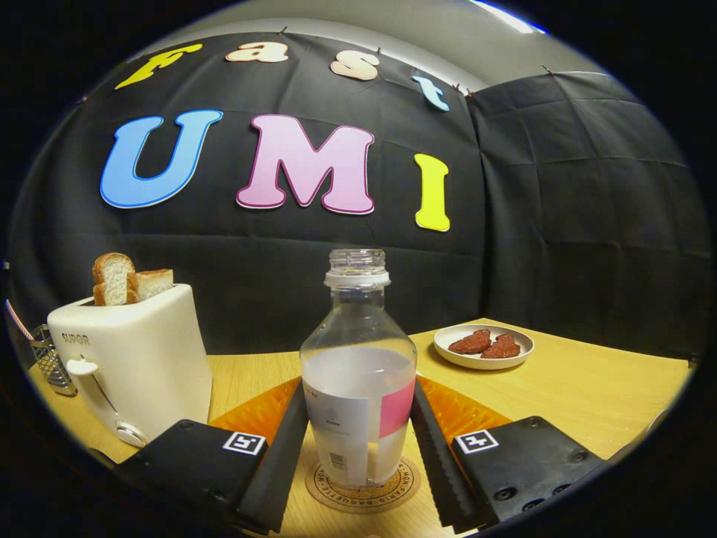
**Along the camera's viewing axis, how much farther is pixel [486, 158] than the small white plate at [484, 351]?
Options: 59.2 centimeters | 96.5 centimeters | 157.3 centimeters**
59.2 centimeters

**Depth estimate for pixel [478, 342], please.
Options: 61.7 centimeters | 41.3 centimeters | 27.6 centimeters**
41.3 centimeters

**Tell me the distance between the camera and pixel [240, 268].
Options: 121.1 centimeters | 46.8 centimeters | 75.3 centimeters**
46.8 centimeters

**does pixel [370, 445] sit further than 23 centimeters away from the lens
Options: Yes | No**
No

